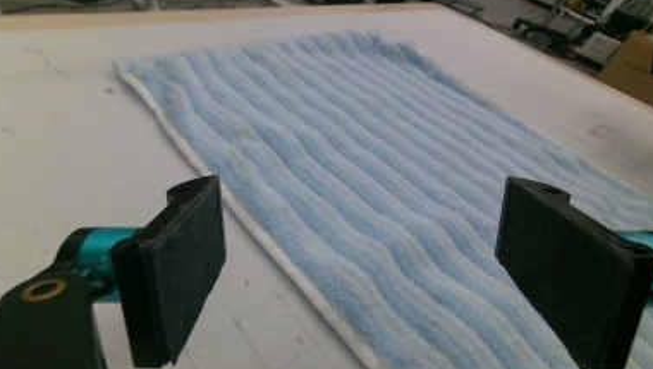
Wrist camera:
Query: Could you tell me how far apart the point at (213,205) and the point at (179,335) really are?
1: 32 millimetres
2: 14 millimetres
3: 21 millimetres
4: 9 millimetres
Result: 1
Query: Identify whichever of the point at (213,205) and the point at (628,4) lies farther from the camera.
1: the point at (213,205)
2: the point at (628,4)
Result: 2
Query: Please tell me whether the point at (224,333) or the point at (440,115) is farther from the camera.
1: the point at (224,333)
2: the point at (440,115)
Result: 2
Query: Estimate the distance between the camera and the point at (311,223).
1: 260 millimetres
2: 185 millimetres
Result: 2
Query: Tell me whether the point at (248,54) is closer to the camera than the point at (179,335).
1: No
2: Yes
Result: 1
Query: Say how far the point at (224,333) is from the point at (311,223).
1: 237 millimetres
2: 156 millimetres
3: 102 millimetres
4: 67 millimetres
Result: 4
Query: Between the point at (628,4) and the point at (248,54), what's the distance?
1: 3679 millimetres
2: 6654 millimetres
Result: 1
